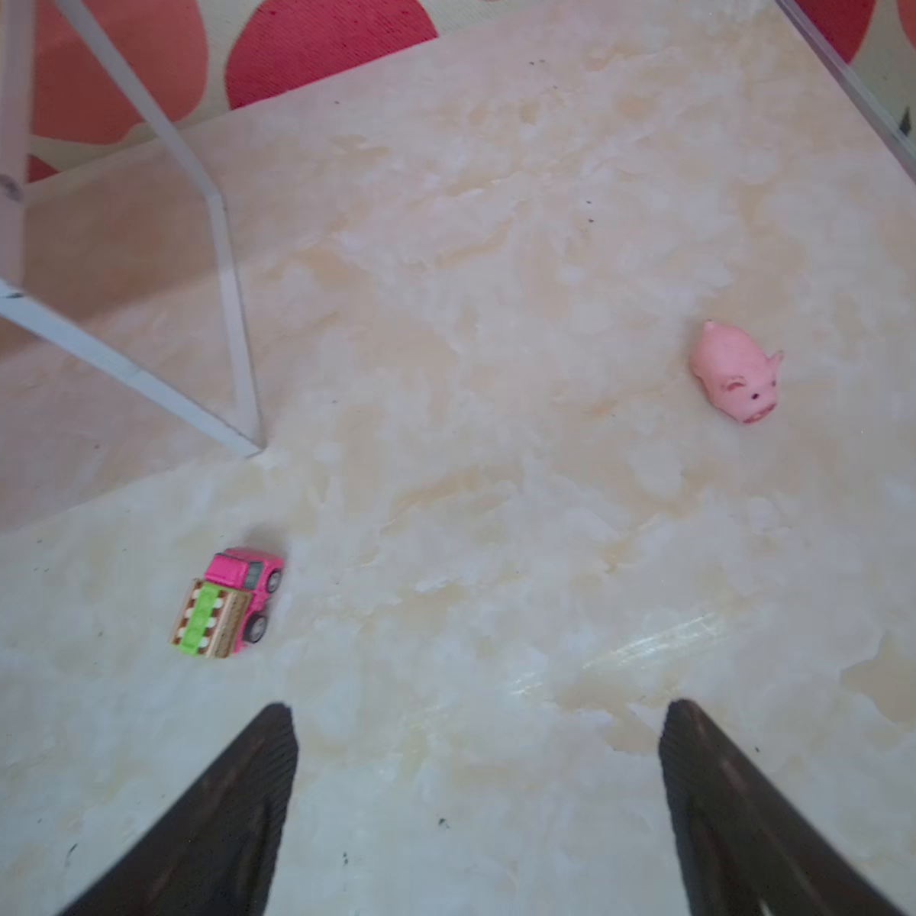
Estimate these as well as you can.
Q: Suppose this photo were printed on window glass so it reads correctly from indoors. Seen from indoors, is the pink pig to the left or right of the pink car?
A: right
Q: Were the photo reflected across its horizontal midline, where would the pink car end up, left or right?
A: left
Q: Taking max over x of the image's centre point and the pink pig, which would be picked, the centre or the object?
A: the object
